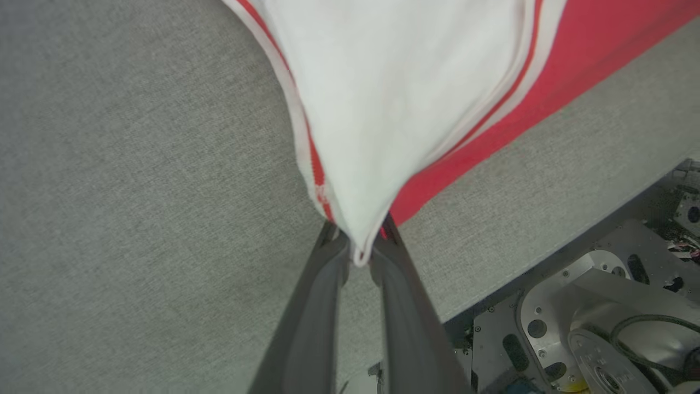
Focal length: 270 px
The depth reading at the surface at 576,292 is 35.7 cm.
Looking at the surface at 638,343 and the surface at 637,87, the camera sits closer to the surface at 637,87.
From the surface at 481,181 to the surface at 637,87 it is 11.4 cm.
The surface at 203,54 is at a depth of 13.1 cm.
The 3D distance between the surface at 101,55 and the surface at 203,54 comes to 5.3 cm.
